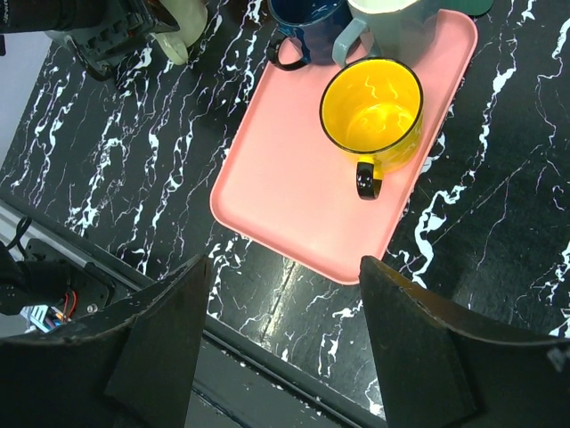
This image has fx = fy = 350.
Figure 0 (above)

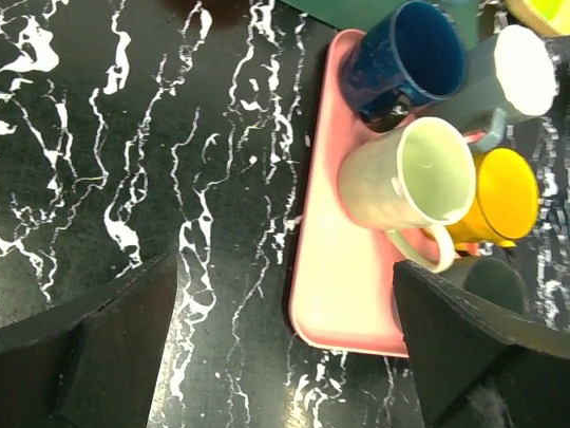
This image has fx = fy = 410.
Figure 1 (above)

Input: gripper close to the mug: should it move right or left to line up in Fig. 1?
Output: right
